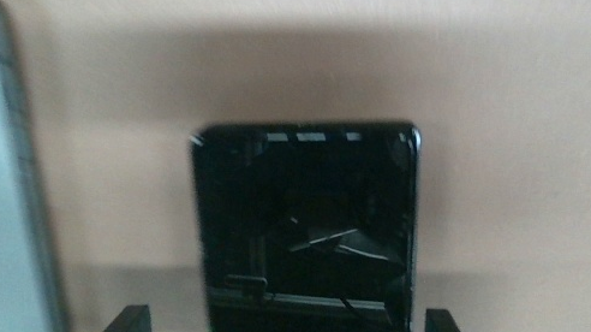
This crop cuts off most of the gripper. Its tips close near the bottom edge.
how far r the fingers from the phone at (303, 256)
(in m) 0.031
